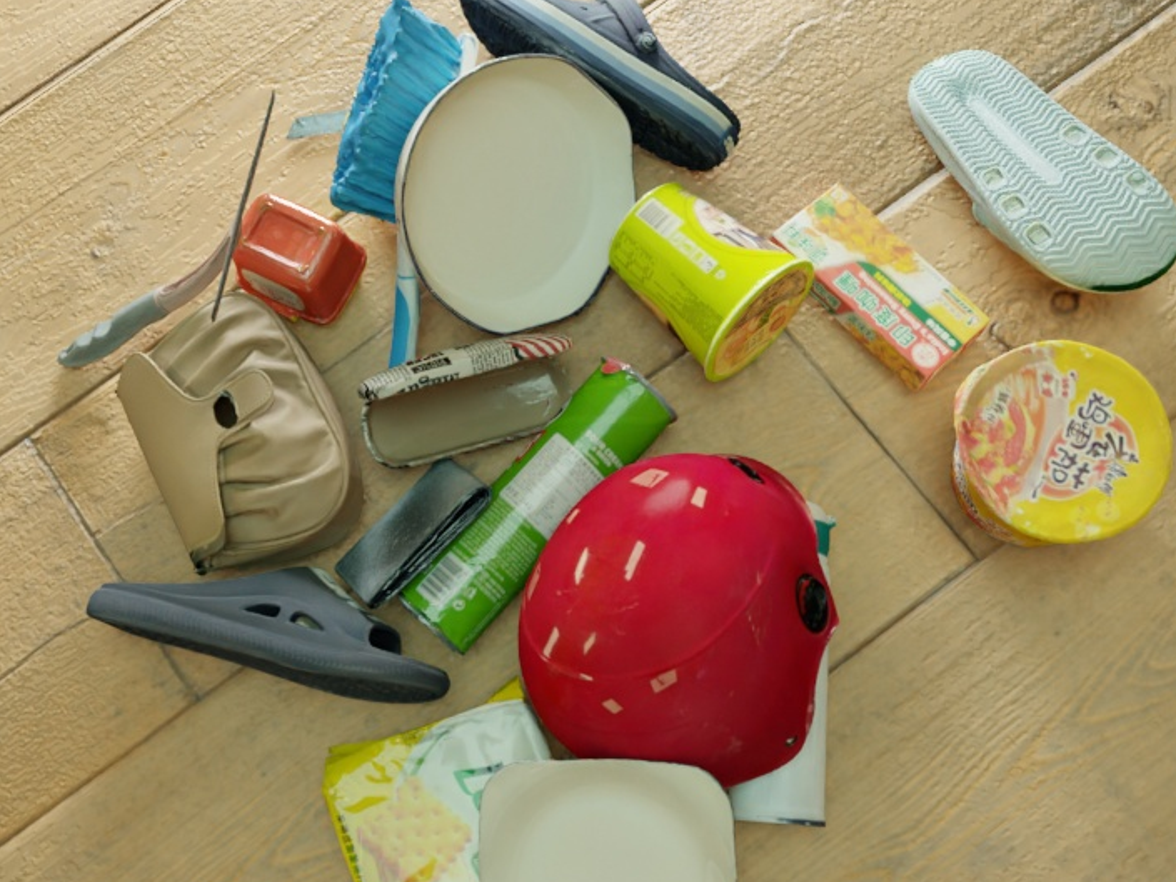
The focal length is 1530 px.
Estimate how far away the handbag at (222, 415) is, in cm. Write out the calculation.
Edge pixels: (206, 304), (315, 549)
True span across the line of sight ≈ 19.9 cm
Span in the image = √((315 - 206)² + (549 - 304)²) = 268 px
Distance = focal length × true span / span in the image = 1530 × 19.9 / 268 = 113.6 cm
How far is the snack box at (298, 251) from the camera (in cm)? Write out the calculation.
Edge pixels: (240, 227), (358, 283)
True span across the line of sight ≈ 10.0 cm
Span in the image = √((358 - 240)² + (283 - 227)²) = 131 px
Distance = focal length × true span / span in the image = 1530 × 10.0 / 131 = 116.8 cm
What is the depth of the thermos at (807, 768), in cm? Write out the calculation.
Edge pixels: (809, 505), (799, 826)
True span across the line of sight ≈ 22.3 cm
Span in the image = √((809 - 799)² + (826 - 505)²) = 321 px
Distance = focal length × true span / span in the image = 1530 × 22.3 / 321 = 106.3 cm
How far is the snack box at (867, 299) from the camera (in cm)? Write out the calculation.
Edge pixels: (795, 214), (953, 357)
True span across the line of sight ≈ 15.9 cm
Span in the image = √((953 - 795)² + (357 - 214)²) = 213 px
Distance = focal length × true span / span in the image = 1530 × 15.9 / 213 = 114.2 cm
